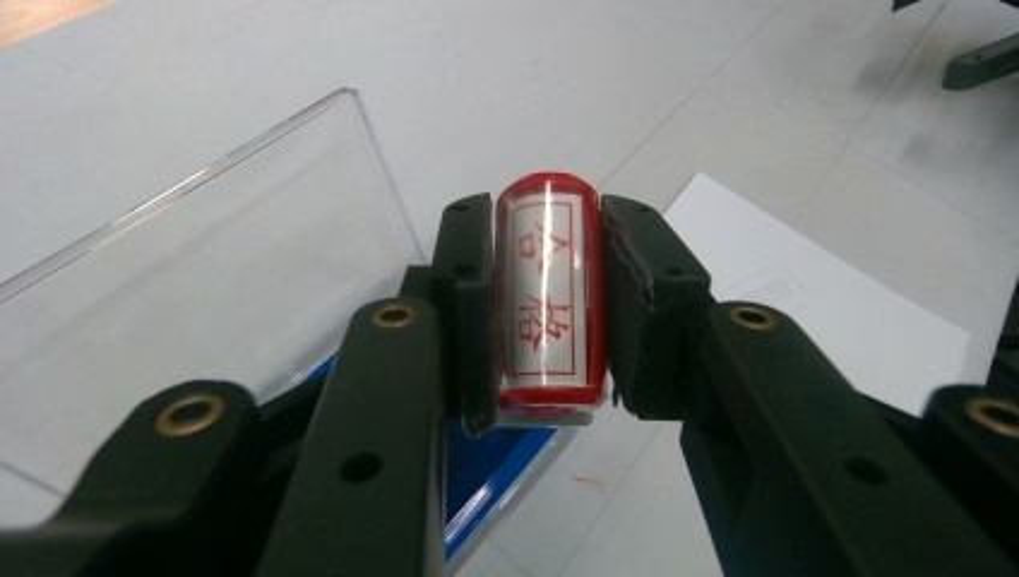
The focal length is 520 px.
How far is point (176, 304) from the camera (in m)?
0.220
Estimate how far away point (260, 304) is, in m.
0.225
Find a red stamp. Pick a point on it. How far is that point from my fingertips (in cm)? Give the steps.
Where the fingertips would meet: at (532, 266), depth ~ 10.8 cm
Red stamp: at (549, 294), depth ~ 10.0 cm
Ahead = object depth - fingertip depth = 10.0 - 10.8 = -0.8 cm
Right of the fingertips ~ 0.3 cm
Down from the fingertips ~ 0.6 cm
Straight-line distance = sqrt(ahead**2 + right**2 + down**2) = sqrt((-0.8)**2 + 0.3**2 + 0.6**2) = 1.0 cm
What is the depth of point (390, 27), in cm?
32.5
